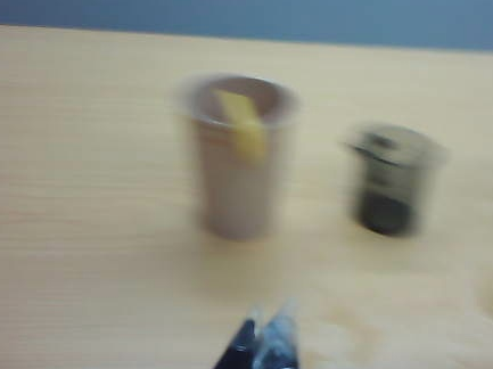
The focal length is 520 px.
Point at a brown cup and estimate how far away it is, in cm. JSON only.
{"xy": [238, 187], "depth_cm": 32.0}
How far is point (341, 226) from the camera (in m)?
0.375
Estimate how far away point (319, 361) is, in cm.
27.3
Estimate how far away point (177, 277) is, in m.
0.315
